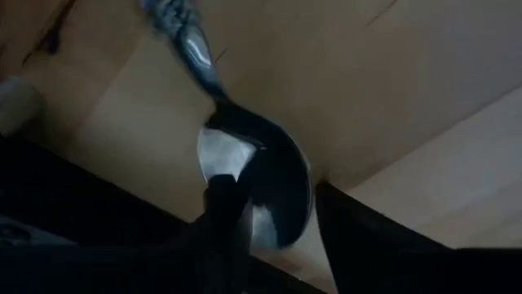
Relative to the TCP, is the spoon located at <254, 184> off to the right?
No.
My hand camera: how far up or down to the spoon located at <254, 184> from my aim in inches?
0.2 up
